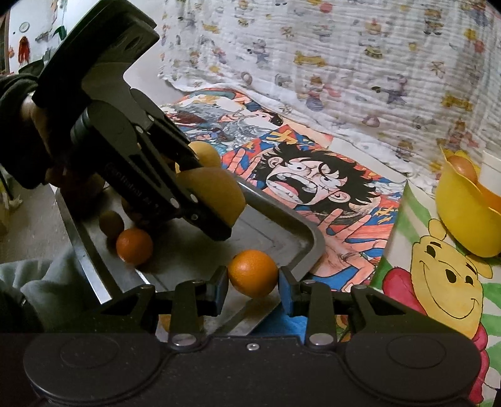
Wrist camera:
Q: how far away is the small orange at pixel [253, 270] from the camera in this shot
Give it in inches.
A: 5.5 inches
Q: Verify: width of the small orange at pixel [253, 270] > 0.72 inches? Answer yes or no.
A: yes
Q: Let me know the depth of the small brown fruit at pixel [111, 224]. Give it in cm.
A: 19.2 centimetres
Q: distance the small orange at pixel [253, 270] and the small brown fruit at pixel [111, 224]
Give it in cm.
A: 14.7 centimetres
